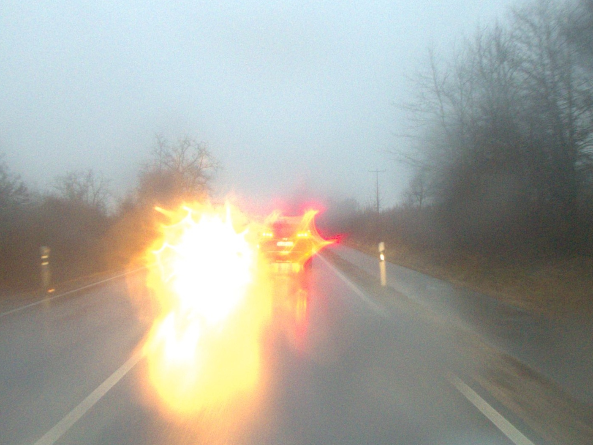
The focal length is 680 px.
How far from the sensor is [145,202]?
51189 millimetres

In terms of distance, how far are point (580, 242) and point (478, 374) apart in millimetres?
24982

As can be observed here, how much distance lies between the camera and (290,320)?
2069 cm

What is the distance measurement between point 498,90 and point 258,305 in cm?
1521

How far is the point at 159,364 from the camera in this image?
7.41 meters

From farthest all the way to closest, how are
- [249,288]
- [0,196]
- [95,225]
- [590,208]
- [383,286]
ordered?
[0,196] > [95,225] > [590,208] > [249,288] > [383,286]

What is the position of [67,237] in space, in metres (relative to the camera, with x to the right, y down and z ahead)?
(-9.52, 0.58, 28.35)

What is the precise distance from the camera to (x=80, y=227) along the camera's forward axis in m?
32.3

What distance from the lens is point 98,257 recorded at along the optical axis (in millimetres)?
34010

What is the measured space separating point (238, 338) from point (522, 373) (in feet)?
11.7

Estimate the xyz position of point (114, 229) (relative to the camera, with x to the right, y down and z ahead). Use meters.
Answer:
(-9.75, 0.34, 36.59)

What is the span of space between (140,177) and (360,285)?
36321 mm

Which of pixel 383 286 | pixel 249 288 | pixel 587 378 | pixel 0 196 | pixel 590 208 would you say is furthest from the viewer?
pixel 0 196

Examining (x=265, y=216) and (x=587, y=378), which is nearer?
(x=587, y=378)

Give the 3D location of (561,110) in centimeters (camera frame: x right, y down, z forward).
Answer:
(873, -352, 2243)

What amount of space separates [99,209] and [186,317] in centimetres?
2511

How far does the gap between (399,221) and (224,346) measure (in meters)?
33.9

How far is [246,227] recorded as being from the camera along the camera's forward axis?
2083cm

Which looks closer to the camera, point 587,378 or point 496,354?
point 587,378

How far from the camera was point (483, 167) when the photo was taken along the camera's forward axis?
29900 mm

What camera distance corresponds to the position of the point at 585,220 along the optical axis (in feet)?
96.9

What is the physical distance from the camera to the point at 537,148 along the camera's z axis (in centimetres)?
2462
